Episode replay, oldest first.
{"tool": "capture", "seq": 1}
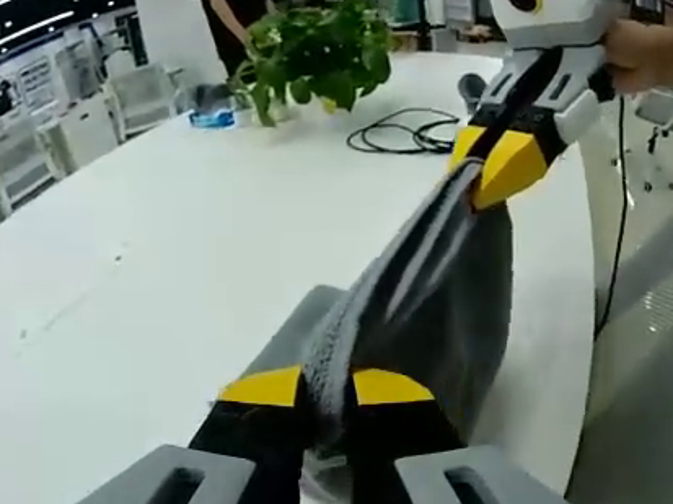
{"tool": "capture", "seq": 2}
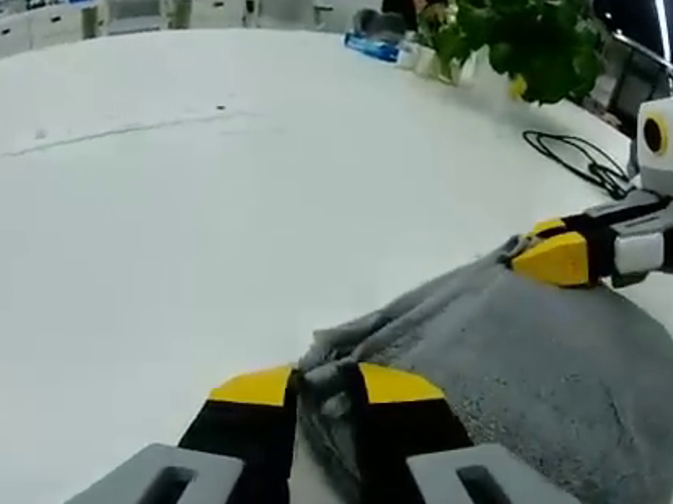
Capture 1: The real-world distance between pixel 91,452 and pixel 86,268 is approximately 31.5 cm.
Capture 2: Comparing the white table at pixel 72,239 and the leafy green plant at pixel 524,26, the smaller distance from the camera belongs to the white table.
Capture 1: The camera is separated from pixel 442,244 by 14.7 cm.
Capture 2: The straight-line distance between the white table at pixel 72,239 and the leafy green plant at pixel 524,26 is 66.4 cm.
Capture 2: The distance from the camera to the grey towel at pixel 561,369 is 12.8 cm.
